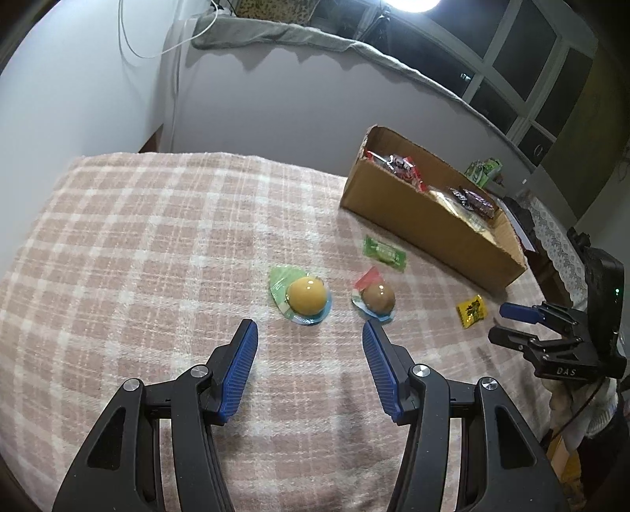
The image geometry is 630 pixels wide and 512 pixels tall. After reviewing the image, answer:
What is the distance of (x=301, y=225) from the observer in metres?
0.224

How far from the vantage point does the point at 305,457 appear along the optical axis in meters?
0.108

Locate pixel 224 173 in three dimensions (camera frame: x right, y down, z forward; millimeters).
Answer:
(-93, -94, 237)

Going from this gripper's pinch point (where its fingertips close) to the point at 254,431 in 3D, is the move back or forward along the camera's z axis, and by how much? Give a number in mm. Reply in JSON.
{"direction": "back", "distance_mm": 20}

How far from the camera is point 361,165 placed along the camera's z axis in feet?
0.709

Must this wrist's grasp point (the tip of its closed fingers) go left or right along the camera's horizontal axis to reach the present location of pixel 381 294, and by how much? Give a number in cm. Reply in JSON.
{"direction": "right", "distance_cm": 5.5}

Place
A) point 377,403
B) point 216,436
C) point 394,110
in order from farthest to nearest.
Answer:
point 394,110, point 377,403, point 216,436

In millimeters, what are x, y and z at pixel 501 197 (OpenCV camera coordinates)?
(837, -283, 793)

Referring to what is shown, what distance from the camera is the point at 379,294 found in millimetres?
183

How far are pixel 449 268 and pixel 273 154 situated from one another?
61.0 cm

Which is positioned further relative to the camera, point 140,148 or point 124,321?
point 140,148

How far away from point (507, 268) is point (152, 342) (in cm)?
35.0

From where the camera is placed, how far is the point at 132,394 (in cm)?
5.6

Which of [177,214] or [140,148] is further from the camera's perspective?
[140,148]

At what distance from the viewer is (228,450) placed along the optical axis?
0.325 feet

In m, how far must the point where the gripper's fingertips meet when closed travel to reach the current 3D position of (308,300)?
0.033

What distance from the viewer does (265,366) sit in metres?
0.139

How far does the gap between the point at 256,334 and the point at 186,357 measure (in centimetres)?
5.3

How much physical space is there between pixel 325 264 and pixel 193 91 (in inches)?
24.61

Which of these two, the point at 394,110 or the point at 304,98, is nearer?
the point at 304,98

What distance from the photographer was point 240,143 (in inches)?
24.99

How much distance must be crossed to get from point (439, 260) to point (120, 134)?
1.901 feet

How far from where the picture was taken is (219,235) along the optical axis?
19.0 centimetres

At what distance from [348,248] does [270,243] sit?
7.3 cm

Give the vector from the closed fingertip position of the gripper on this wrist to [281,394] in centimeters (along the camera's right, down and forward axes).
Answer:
(-1.7, 4.5, 0.0)

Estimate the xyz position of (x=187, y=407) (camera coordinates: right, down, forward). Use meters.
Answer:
(-0.037, 0.044, 0.057)

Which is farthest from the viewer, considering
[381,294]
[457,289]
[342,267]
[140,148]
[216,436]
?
[140,148]
